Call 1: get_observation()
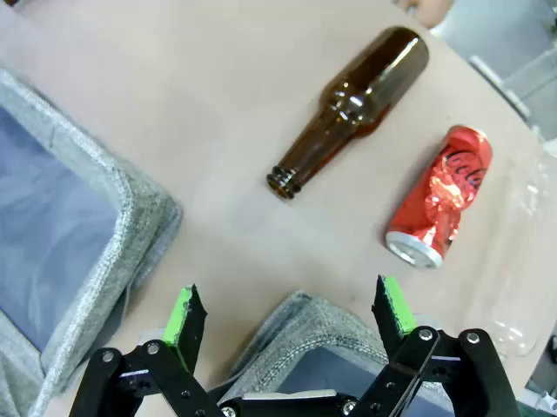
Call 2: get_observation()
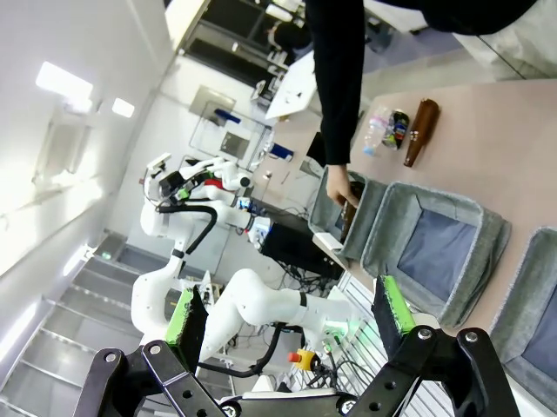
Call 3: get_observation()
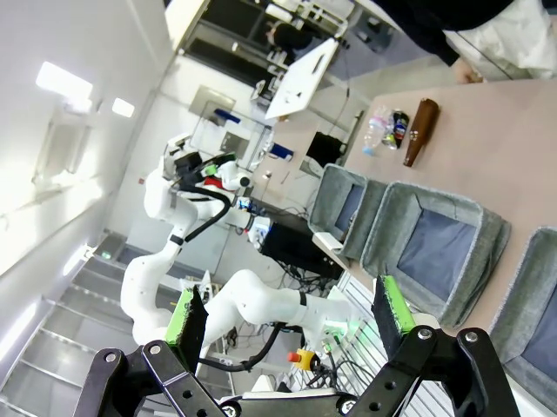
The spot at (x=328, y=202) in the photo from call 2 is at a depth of 106.2 centimeters.
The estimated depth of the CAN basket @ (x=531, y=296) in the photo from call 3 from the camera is 36.1 centimeters.
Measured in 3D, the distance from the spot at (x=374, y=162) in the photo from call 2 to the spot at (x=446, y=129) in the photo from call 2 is 29.9 centimeters.
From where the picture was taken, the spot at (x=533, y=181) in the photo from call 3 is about 43.8 centimeters away.
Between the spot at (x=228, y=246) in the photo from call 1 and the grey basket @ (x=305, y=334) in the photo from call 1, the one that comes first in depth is the grey basket @ (x=305, y=334) in the photo from call 1.
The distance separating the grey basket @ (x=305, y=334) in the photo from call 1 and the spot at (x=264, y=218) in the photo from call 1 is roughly 11.2 centimeters.
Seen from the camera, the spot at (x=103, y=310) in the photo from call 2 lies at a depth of 327.4 centimeters.
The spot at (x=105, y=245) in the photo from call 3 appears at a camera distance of 460.4 centimeters.
